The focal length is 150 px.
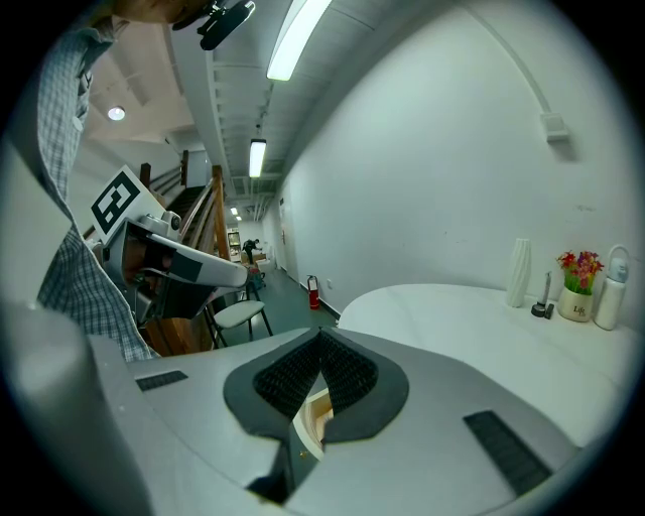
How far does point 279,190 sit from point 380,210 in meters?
2.937

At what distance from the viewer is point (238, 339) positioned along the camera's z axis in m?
1.385

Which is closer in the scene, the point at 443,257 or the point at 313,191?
the point at 443,257

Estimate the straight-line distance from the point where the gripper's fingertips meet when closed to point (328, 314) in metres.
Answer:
1.781

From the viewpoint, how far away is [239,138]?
172.4cm

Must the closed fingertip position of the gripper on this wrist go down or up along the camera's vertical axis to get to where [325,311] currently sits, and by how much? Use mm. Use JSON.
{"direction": "down", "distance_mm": 630}

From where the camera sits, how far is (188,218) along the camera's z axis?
0.929 metres

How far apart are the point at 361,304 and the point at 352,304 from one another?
32mm

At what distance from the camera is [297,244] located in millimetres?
2533

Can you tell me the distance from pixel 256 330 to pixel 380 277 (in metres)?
1.443

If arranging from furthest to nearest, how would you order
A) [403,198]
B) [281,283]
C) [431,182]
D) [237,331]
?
[281,283] → [237,331] → [403,198] → [431,182]

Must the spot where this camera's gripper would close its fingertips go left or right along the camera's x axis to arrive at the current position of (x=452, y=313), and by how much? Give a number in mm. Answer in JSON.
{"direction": "right", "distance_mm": 390}

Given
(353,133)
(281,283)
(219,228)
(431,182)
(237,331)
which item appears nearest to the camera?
(431,182)

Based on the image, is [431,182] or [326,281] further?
[326,281]

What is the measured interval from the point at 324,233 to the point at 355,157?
0.826 meters

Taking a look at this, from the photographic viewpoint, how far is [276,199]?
3573 millimetres

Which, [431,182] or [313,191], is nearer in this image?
[431,182]

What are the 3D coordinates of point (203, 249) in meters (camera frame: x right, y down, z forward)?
(-1.160, -0.076, 1.264)

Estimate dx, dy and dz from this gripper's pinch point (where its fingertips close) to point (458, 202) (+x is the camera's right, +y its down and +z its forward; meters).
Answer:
(0.571, -0.283, 0.382)

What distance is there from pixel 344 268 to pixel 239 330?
139.2 cm

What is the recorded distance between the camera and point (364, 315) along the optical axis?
0.442 meters

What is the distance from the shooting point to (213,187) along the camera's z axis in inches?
76.03

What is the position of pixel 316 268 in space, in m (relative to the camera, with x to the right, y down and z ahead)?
(-0.068, 0.146, 1.955)

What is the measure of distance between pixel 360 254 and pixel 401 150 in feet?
2.431

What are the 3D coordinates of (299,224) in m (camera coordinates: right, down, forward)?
(-0.343, -0.507, 2.289)

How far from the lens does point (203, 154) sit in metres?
3.704

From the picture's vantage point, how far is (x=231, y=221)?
408.8 cm
